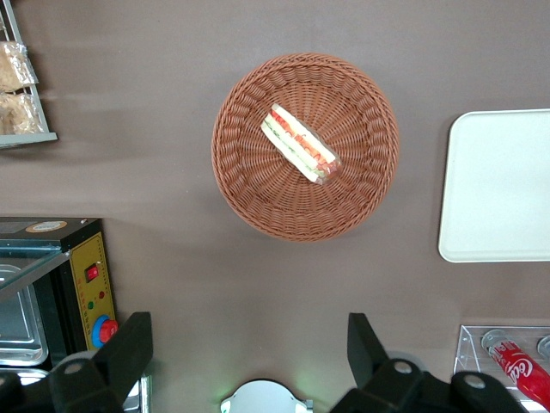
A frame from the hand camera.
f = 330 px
Q1. Give the depth of the surface at <214, 41> relative to the camera.
A1. about 53.5 cm

Q2. How far away from the viewer does the surface at <41, 47> sit?
A2. about 55.2 cm

Q3. Please compare the surface at <141, 32> and the surface at <222, 323> and say which is nearer to the camera.
A3. the surface at <141, 32>

Q4. What is the distance between the camera and the surface at <325, 71>?
A4. about 49.6 cm

